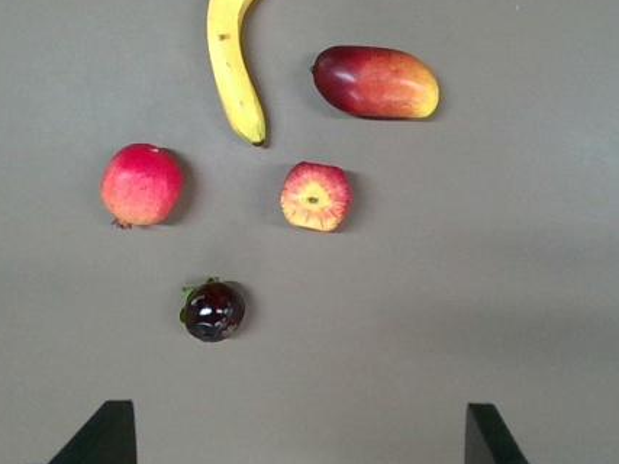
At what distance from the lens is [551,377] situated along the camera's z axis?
579 millimetres

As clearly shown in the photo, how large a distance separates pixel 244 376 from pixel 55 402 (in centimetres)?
21.5

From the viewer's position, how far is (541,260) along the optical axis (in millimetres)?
567

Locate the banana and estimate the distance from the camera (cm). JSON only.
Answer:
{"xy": [234, 39], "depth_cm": 53.9}

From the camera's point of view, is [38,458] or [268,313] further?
[38,458]

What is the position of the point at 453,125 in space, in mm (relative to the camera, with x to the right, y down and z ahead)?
(145, -108, 560)

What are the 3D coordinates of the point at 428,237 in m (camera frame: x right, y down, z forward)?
(0.123, 0.005, 0.575)

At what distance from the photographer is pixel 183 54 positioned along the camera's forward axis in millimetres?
577

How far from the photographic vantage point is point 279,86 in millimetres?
573

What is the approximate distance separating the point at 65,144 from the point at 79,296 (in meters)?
0.163

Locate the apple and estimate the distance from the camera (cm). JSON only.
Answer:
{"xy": [316, 196], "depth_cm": 51.8}

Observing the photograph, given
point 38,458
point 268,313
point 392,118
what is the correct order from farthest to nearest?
point 38,458 → point 268,313 → point 392,118

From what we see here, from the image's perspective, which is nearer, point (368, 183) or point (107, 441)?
point (107, 441)

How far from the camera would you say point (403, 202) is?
574mm

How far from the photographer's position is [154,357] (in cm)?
61.9

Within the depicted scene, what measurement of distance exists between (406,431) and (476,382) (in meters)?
0.092

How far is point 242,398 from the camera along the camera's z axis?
2.017 feet

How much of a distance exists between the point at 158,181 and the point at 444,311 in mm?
315

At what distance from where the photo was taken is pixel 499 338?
580mm
